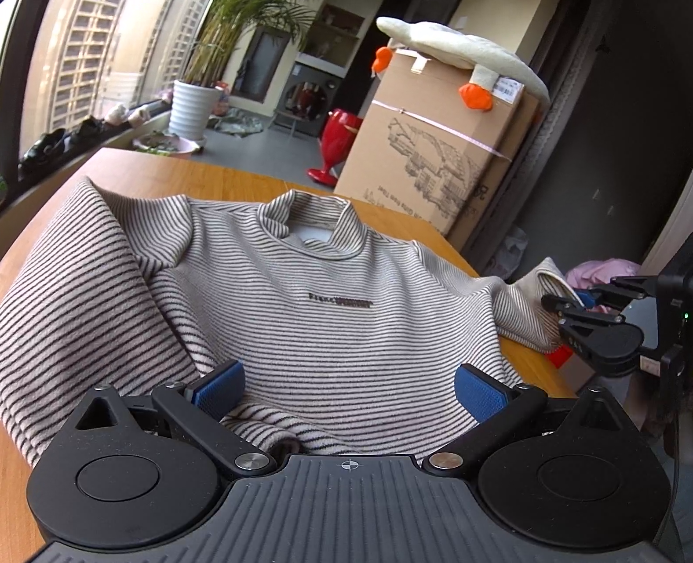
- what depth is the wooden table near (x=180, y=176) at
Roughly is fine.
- The camera sees the wooden table near (x=180, y=176) at a depth of 33 cm.
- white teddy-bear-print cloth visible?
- No.
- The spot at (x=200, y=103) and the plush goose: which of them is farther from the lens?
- In terms of distance to the camera, between the spot at (x=200, y=103) and the plush goose the larger belongs to the spot at (x=200, y=103).
